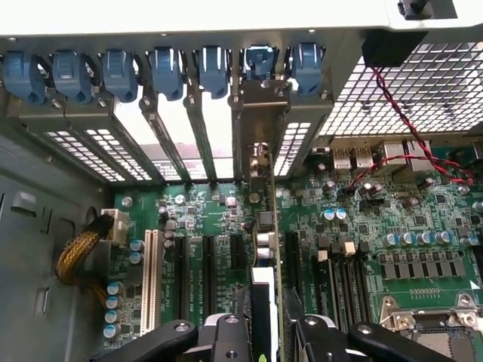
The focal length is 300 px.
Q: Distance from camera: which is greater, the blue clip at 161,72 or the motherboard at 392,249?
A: the motherboard
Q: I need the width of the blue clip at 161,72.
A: 1.2 centimetres
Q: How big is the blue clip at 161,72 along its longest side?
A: 2.2 centimetres
